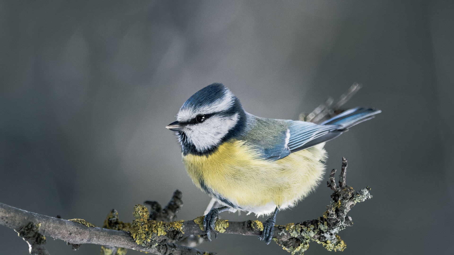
how wide would u say the bird is
I need it in centimetres. No need to be exact. Format: JSON Answer: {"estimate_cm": 6}
